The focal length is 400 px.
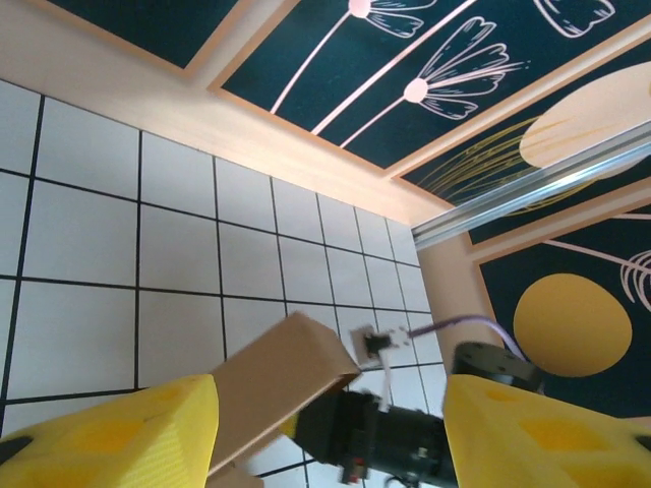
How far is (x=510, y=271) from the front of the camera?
2.553ft

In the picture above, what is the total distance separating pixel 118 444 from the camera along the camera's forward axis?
0.073 meters

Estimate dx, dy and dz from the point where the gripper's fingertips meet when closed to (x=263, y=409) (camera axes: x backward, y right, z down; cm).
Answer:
(-14.9, -3.8, 6.4)

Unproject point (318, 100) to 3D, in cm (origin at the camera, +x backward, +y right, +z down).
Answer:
(-48.2, -0.6, -17.6)

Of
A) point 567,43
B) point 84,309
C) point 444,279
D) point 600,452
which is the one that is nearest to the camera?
point 600,452

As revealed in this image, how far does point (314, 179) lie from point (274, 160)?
3.58 inches

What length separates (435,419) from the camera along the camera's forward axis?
1.166 feet

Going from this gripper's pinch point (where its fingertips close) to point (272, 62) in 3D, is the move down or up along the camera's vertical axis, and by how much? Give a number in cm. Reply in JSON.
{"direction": "up", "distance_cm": 22.7}

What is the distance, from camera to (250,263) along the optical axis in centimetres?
53.1

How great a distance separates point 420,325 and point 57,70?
2.230 ft

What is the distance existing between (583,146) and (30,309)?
2.635ft

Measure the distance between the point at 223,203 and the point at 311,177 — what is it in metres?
0.168

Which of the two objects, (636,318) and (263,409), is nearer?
(263,409)

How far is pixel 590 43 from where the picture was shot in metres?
0.462

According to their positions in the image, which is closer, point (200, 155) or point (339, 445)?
point (339, 445)

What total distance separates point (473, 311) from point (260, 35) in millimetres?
651

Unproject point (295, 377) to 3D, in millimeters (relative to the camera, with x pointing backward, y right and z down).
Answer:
(-249, -17, 82)

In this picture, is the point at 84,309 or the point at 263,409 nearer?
the point at 263,409

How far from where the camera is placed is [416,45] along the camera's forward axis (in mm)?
428

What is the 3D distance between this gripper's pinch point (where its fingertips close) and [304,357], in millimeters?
166

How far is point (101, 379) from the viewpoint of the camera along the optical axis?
0.357m

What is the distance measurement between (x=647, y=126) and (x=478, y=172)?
26.0 centimetres

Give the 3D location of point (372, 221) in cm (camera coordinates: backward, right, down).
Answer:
(-79.2, 9.6, -4.9)

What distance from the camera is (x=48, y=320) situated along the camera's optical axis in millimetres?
345

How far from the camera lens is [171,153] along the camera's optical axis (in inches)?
19.75

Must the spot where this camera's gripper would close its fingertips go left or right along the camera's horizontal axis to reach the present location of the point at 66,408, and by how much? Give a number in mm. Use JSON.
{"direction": "left", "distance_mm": 216}

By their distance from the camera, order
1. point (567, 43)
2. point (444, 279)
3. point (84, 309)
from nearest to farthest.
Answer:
point (84, 309) → point (567, 43) → point (444, 279)
